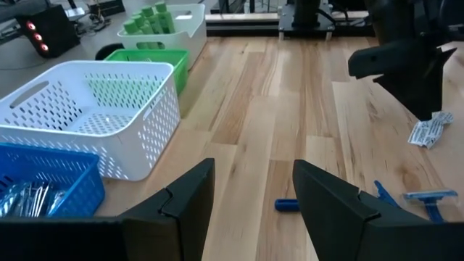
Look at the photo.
How far to the left or right of where the gripper is pointing is the blue basket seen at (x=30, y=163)?
Left: 252 mm
how far in front of the tool tip is the blue basket, along the approach
Roughly 148 mm
